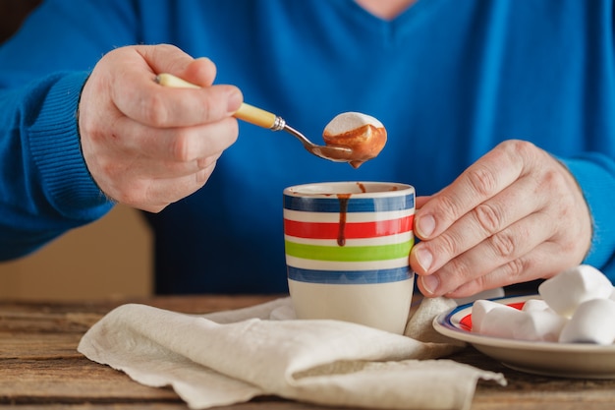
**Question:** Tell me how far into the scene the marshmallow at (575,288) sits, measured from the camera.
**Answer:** Around 69.1 centimetres.

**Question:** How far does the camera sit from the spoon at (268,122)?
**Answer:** Close to 73.7 centimetres.

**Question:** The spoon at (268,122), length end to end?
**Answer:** About 13.1 centimetres, I think.

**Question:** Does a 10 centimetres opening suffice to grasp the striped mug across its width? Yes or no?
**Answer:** Yes

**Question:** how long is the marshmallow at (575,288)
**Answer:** 4.0 centimetres end to end.

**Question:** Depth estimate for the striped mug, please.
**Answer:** Somewhere near 72.3 centimetres.

